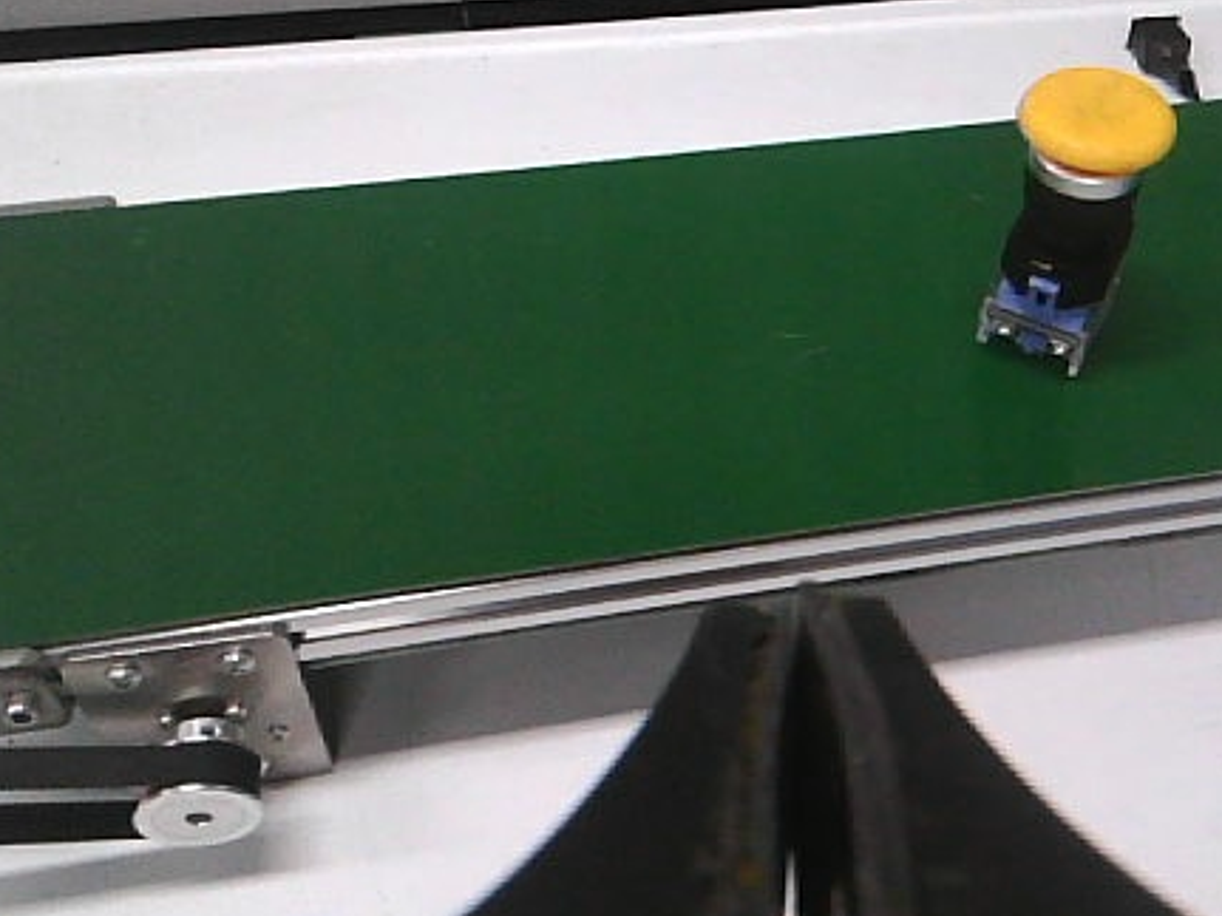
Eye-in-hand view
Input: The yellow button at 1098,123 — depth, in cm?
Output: 31.9 cm
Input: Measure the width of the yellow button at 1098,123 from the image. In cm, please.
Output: 3.6 cm
